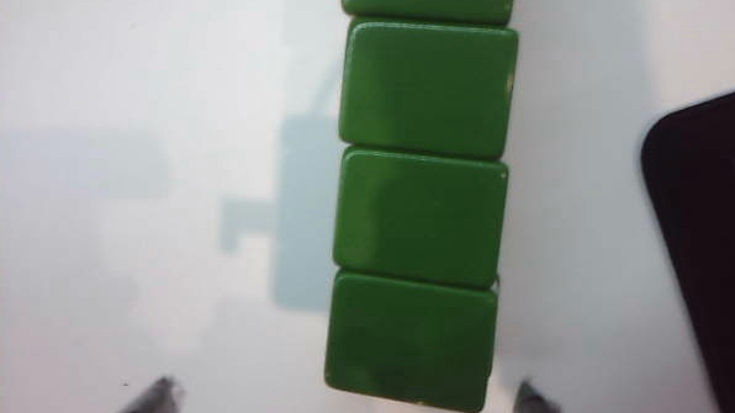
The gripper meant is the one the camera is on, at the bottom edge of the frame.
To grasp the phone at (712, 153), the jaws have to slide right.
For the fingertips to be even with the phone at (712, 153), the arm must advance 9 cm.
